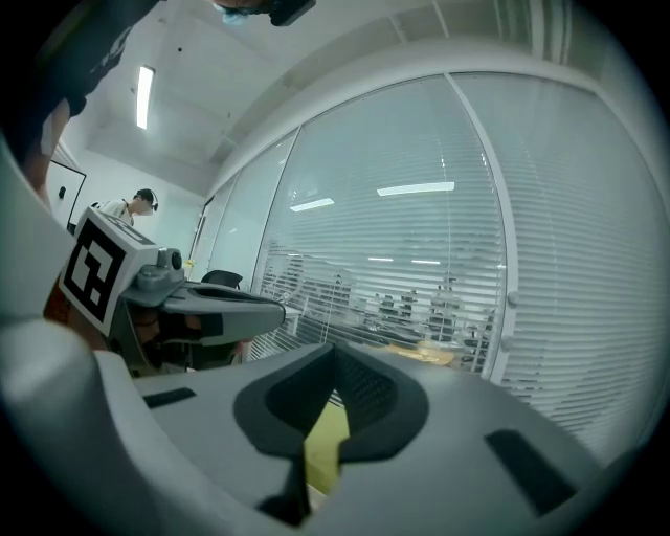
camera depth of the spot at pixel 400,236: 0.47 m.
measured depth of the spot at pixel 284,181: 0.92 m.
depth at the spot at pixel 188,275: 1.19 m.
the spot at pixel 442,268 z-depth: 0.38 m.
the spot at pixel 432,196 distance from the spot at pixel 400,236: 0.17 m.
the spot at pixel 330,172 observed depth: 0.70 m.
